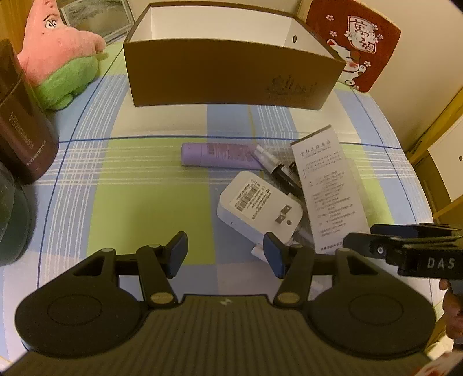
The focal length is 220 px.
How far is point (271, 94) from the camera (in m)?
0.333
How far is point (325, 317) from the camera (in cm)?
4.8
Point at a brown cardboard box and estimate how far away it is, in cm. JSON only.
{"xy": [187, 51], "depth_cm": 24.3}
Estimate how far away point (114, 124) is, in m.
0.293
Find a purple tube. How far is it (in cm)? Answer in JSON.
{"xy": [230, 156], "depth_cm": 27.3}
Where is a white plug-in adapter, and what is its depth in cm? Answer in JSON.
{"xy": [251, 206], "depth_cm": 22.2}
